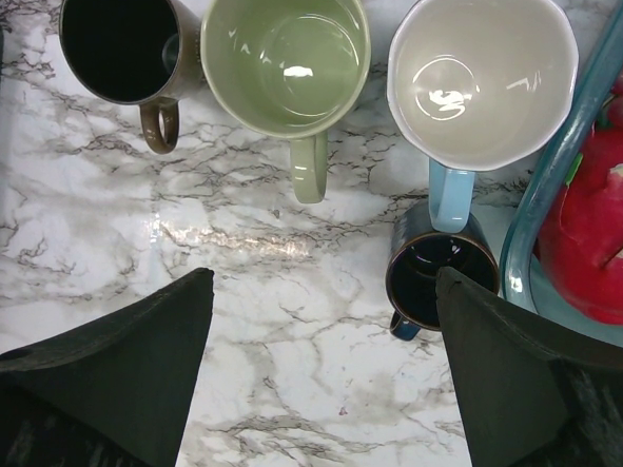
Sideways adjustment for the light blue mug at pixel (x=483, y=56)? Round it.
Right 9 cm.
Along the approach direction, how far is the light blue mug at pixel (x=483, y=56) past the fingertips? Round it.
15 cm.
